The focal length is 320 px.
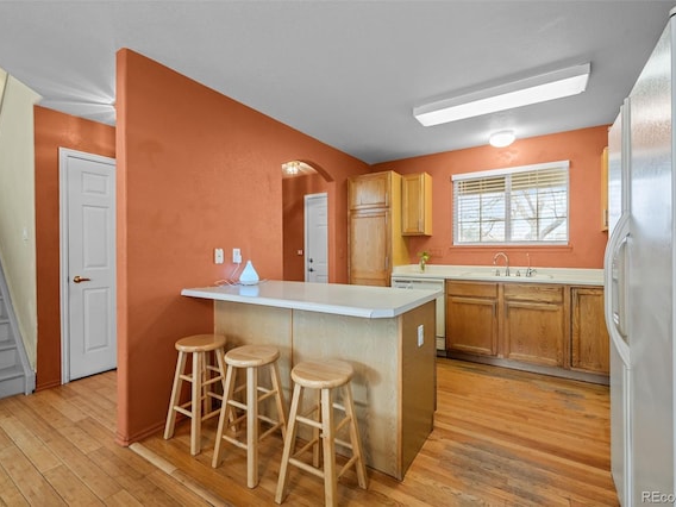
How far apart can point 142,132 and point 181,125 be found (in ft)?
1.03

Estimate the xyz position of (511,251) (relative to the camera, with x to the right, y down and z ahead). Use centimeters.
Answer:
(212, -2, 386)

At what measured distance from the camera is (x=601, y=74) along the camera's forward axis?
2.39 meters

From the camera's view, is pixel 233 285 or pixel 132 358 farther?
pixel 233 285

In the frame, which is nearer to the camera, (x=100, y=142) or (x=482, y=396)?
(x=482, y=396)

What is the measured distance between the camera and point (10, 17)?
180 cm

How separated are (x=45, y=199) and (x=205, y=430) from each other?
252 cm

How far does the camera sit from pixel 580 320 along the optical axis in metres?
2.93

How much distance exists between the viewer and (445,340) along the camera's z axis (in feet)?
11.7

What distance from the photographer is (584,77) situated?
2.26 metres

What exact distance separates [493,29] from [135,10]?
2.07 meters

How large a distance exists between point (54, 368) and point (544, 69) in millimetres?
4761

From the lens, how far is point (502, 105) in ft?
8.76

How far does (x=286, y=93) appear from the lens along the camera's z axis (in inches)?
106

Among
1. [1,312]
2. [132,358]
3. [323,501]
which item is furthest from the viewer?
[1,312]

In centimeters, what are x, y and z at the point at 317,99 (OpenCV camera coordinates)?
(-19, -138, 282)

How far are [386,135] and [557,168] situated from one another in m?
1.99

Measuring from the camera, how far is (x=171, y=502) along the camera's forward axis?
1.54 metres

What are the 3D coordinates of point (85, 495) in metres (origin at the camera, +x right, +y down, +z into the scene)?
(-1.28, 1.22, 1.60)

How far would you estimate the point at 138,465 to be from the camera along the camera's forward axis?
5.96ft

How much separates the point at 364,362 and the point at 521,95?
241 centimetres

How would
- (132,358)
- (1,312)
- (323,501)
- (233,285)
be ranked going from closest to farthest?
(323,501)
(132,358)
(233,285)
(1,312)

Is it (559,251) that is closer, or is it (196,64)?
(196,64)
